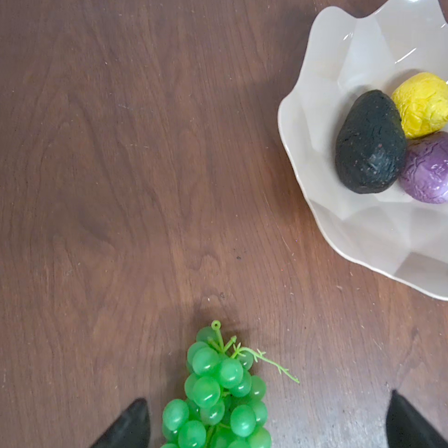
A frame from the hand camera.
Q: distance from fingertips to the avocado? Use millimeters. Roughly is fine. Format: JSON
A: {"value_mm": 214}
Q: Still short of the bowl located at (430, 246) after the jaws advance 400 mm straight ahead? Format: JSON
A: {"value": false}
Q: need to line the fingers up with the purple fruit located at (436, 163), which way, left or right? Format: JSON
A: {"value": "right"}
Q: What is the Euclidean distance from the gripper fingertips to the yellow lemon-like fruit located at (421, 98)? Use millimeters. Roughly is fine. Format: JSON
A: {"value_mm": 279}
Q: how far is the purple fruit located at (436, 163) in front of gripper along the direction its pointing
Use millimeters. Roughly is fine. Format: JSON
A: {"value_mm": 196}
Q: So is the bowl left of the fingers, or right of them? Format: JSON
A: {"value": "right"}
